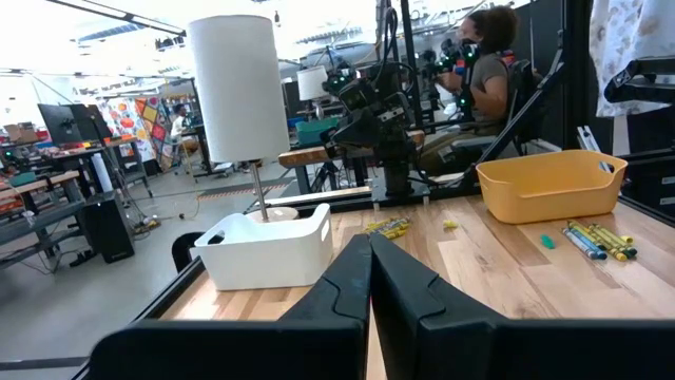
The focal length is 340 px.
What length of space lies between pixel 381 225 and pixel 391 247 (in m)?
0.57

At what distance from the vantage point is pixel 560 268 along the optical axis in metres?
0.43

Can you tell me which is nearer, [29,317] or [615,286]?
[615,286]

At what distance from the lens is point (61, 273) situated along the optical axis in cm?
315.6

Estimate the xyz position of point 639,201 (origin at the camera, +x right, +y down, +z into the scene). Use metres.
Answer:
(0.614, 0.017, 0.692)

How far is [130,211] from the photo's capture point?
442.4 cm

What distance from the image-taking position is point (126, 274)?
113.06 inches

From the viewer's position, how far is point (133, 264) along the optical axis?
10.098ft

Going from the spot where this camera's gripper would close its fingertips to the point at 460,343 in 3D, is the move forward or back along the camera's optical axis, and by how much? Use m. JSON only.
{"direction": "back", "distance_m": 0.064}

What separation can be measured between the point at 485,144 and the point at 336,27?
333.2cm

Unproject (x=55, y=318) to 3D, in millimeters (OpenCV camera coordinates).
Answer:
(-1987, 876, 2362)

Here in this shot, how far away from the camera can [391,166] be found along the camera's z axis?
0.74m

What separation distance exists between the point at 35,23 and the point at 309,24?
343.5cm

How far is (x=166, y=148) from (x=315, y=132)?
13.415 ft

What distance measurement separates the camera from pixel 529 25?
3.47m

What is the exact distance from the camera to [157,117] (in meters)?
5.17

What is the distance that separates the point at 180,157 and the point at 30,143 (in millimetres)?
1988

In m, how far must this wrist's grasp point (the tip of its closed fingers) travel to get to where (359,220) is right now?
0.61

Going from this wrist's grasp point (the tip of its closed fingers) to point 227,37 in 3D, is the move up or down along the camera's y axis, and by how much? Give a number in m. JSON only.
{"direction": "up", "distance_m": 0.277}

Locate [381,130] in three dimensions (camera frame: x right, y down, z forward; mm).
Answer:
(70, -105, 577)

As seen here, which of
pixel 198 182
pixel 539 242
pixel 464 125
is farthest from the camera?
pixel 198 182

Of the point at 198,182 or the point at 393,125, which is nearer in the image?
the point at 393,125

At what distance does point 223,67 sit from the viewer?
57.8 centimetres

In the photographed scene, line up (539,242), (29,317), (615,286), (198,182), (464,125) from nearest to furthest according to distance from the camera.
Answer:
(615,286)
(539,242)
(464,125)
(29,317)
(198,182)

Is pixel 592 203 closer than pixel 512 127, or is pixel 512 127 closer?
pixel 592 203

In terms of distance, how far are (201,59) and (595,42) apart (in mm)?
717

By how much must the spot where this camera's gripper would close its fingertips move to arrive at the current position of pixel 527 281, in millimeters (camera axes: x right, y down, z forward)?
(221, 89, 307)
